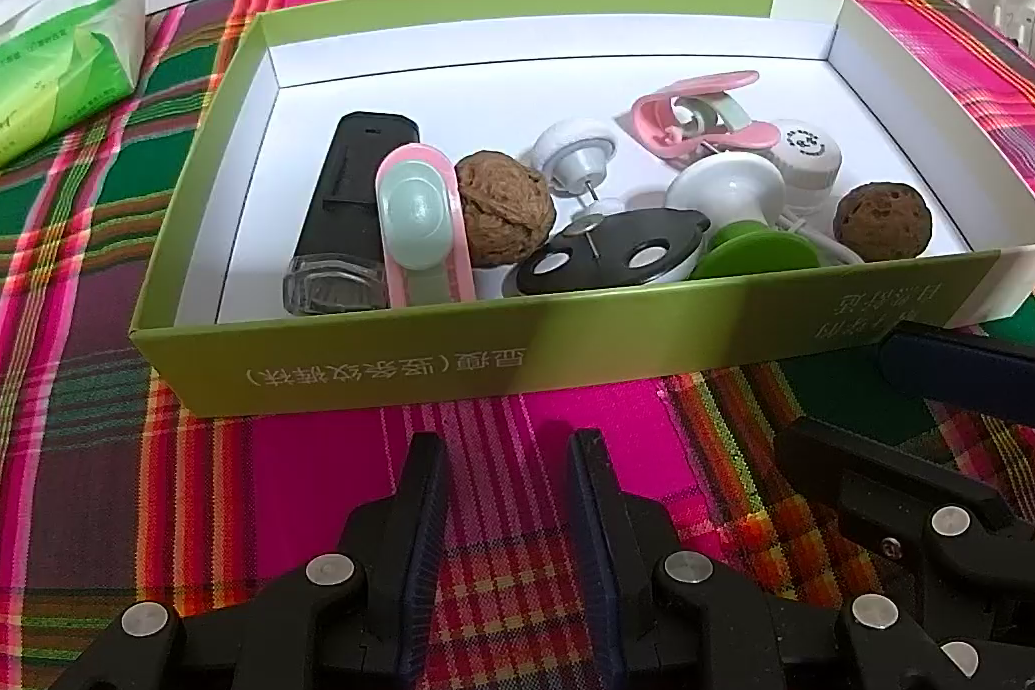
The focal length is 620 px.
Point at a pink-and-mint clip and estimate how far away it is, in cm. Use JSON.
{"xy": [422, 236], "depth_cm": 12.5}
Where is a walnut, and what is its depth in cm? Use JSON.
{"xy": [501, 209], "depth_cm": 14.4}
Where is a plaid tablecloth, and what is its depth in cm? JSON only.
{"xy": [5, 416], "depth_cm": 13.4}
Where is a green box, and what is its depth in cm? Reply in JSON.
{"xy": [407, 360], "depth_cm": 12.3}
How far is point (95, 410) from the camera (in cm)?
13.7
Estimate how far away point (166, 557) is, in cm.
11.3
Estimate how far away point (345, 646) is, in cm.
6.8
